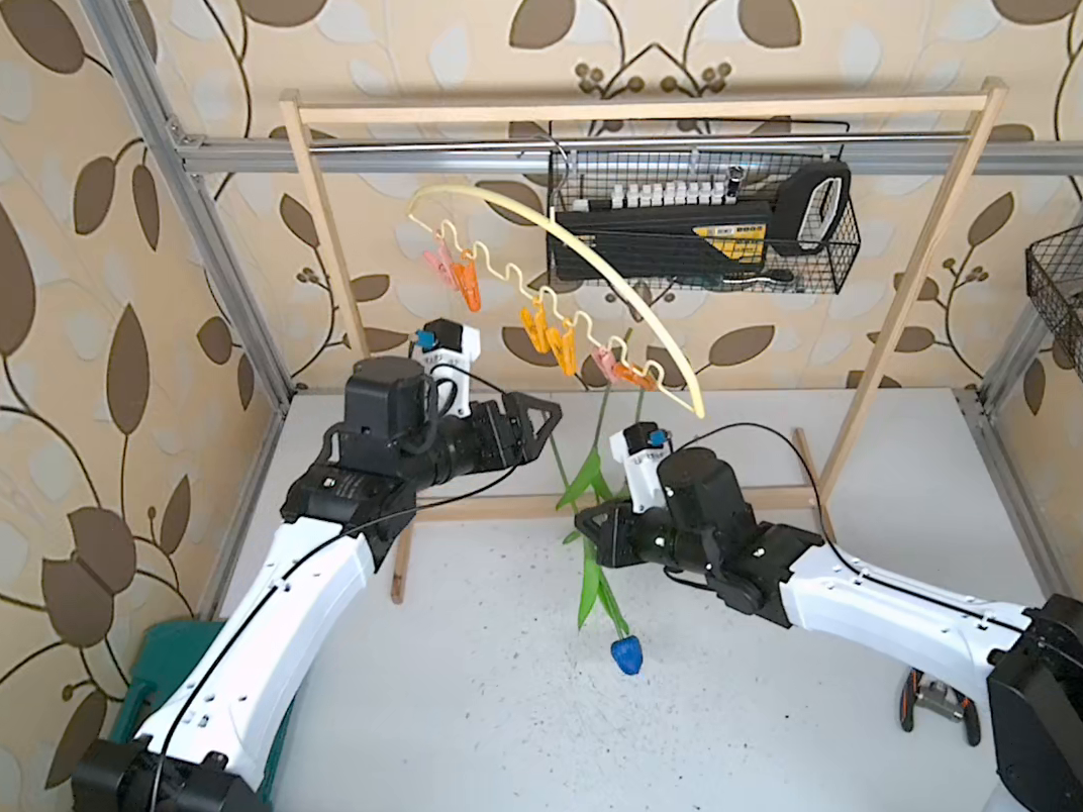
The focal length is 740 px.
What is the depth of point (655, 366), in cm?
75.4
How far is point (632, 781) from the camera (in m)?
0.850
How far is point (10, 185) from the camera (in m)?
0.702
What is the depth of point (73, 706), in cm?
78.9
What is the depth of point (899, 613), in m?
0.542
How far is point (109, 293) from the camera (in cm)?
84.3
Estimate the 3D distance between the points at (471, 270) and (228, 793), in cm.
60.5
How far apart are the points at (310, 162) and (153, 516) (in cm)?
52.9
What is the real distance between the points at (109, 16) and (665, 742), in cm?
101.6
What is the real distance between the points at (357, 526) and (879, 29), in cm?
78.6
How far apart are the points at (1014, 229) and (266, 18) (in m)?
0.986
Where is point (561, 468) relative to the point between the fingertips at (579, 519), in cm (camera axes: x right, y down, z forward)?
-2.1, -5.8, 1.5
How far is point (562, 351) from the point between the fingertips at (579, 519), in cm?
18.9
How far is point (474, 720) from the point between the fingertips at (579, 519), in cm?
27.9
